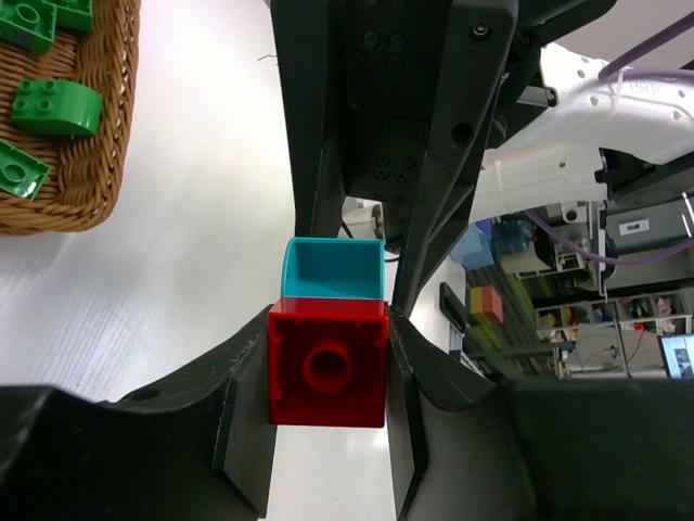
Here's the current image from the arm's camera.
The green studded plastic brick located at (49, 107): how far in front of the fingers, along the direction the hand points (inches)? 7.1 inches.
What's the sideways correction so the jaws line up with the wicker tray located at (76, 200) (inches)? Left: 7.2 inches.
Quick check: fingertips to the wicker tray, along the approach axis, how far (inches)? 5.5 inches.
In this wrist-cam shot, is the green studded plastic brick located at (49, 107) on the left or the right side of the fingers? Left.
